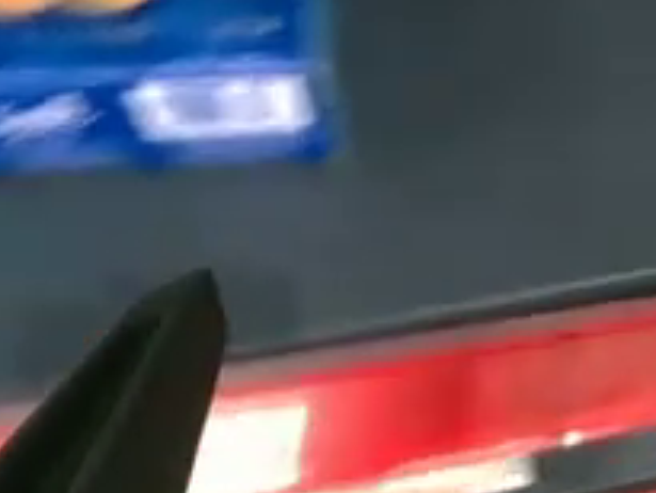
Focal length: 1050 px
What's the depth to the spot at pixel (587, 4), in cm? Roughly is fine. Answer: 32 centimeters.
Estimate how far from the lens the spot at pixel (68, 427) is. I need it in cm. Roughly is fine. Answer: 11 centimeters.
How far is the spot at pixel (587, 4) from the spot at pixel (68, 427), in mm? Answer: 250 millimeters.
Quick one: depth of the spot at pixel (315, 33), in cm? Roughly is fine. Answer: 26 centimeters.
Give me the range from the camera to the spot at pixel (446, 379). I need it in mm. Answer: 281 millimeters.
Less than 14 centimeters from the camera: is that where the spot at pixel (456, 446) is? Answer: Nope.
